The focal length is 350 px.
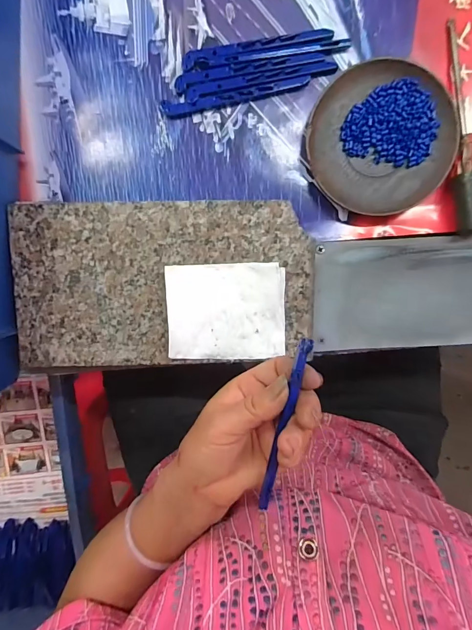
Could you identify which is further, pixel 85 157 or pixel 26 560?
pixel 26 560

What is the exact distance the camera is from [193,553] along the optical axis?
266 mm

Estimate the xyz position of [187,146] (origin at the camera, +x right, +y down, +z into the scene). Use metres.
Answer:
(-0.041, -0.142, 0.292)

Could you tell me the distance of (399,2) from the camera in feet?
0.90

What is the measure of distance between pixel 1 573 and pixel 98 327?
495 mm

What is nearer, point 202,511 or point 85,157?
point 202,511

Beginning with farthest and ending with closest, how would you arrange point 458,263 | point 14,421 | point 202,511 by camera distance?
point 14,421
point 458,263
point 202,511

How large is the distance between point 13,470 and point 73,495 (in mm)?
139

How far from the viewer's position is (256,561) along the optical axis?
0.818 feet

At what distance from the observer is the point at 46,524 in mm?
517

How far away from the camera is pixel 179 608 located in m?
0.23

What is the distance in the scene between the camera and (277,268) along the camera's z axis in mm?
267

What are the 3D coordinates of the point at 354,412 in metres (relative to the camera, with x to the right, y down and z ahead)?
(0.176, 0.145, 0.512)

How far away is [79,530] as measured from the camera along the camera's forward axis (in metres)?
0.44

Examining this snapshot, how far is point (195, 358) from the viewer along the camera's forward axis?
0.28 m

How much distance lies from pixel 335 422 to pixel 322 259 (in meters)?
0.21

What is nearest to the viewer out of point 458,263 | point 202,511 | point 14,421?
point 202,511

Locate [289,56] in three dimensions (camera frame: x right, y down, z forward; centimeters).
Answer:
(4.3, -20.7, 27.7)

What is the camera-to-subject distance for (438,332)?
294 millimetres

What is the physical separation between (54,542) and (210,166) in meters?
0.57

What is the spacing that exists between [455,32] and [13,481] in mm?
732

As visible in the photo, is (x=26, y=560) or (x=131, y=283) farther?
(x=26, y=560)

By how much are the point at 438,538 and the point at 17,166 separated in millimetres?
427
